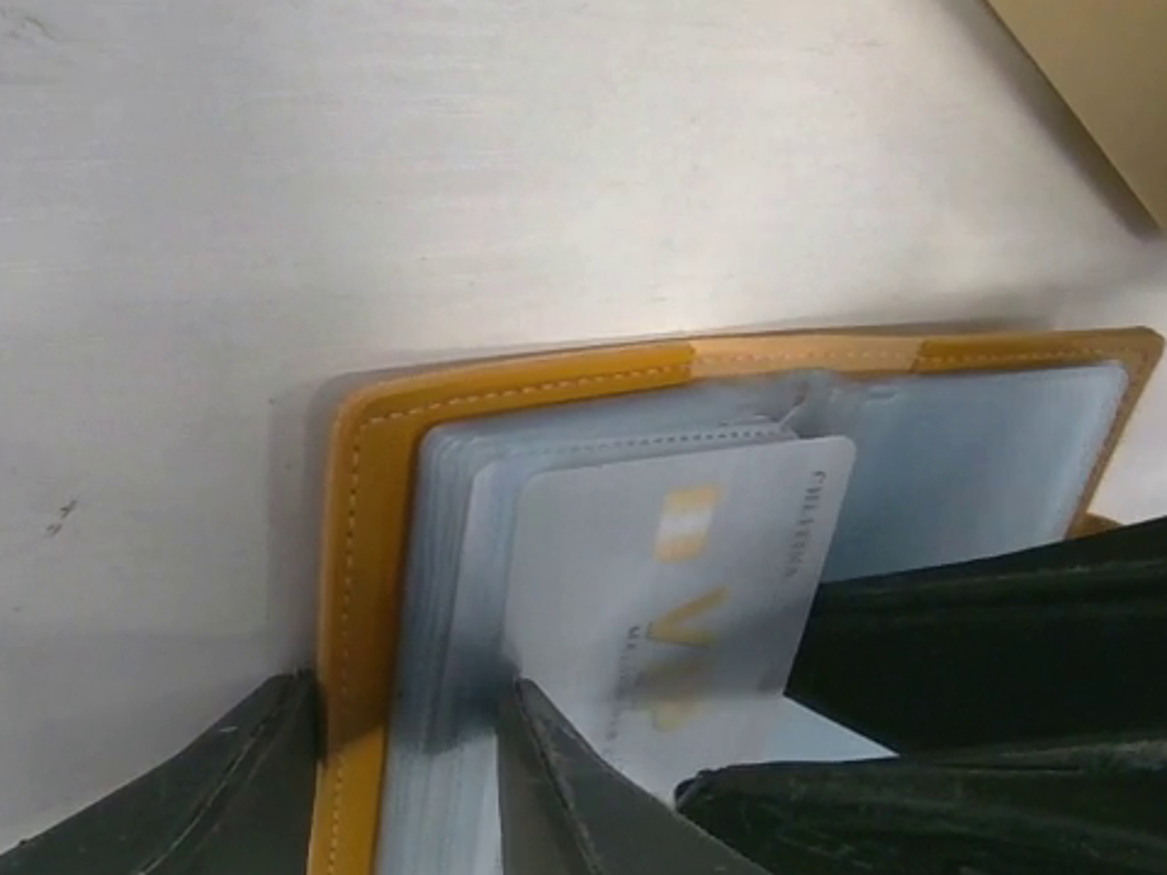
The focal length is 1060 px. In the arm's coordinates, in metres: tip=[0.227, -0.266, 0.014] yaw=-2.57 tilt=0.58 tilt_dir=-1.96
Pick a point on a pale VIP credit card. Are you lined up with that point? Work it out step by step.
Pale VIP credit card: pixel (664, 545)
Spot straight below the gripper: (406, 693)
Offset right in the picture ~ 0.037 m
Offset up in the picture ~ 0.018 m
Picture right, in the arm's axes = (cos(yaw), sin(yaw)) = (cos(-2.57), sin(-2.57)) = (-0.841, -0.541)
Picture up, in the arm's axes = (-sin(yaw), cos(yaw)) = (0.541, -0.841)
Move = offset right * picture right + offset up * picture up = 0.037 * (-0.841, -0.541) + 0.018 * (0.541, -0.841) = (-0.021, -0.035) m
Goal = tip + move = (0.227, -0.266) + (-0.021, -0.035) = (0.206, -0.301) m
Distance to move = sqrt((-0.021)**2 + (-0.035)**2) = 0.041 m
Lined up (within 0.02 m)? 0.041 >= 0.02, so no
